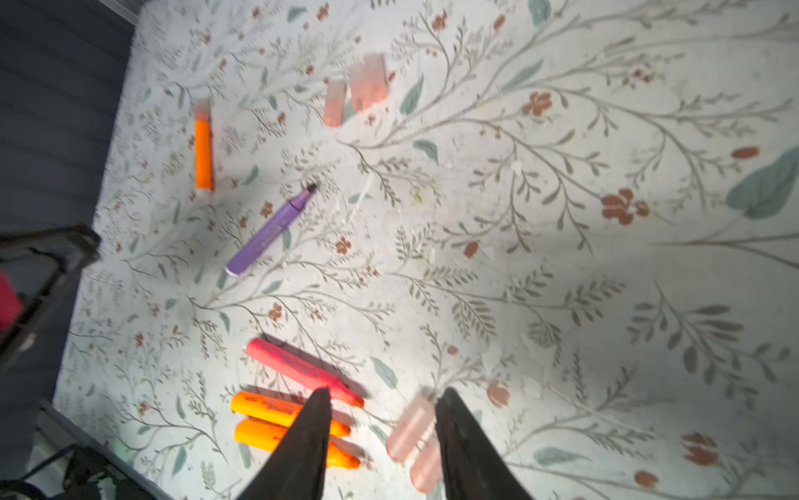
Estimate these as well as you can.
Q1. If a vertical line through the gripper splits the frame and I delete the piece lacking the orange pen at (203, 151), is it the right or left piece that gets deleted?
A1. right

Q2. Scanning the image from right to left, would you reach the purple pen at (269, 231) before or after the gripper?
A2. after

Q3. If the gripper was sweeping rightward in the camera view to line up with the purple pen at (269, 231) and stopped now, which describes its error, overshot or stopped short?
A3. overshot

